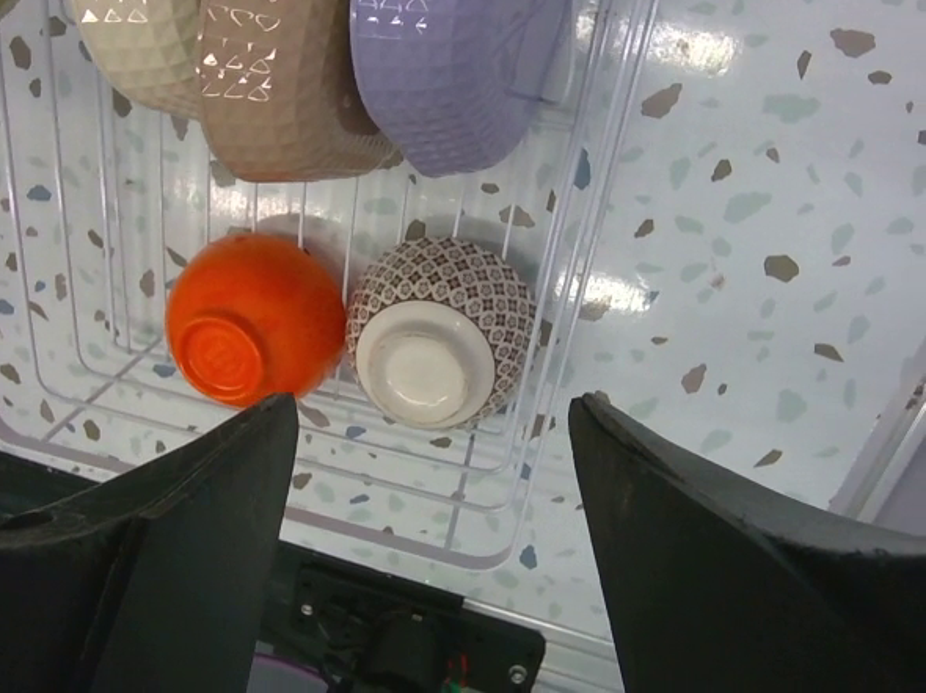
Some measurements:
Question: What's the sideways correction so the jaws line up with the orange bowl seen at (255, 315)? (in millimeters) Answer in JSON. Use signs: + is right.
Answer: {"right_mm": -97}

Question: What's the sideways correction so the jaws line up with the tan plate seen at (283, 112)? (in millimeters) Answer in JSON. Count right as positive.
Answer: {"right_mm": -50}

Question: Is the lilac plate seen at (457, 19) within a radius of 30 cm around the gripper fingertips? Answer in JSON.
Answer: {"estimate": true}

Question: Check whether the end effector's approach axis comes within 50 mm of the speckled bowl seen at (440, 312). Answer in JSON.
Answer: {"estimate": false}

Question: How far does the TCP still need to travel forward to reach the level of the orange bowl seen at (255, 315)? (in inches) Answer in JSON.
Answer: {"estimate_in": 5.3}

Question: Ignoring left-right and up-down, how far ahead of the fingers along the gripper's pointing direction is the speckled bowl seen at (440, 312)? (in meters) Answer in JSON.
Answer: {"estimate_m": 0.120}

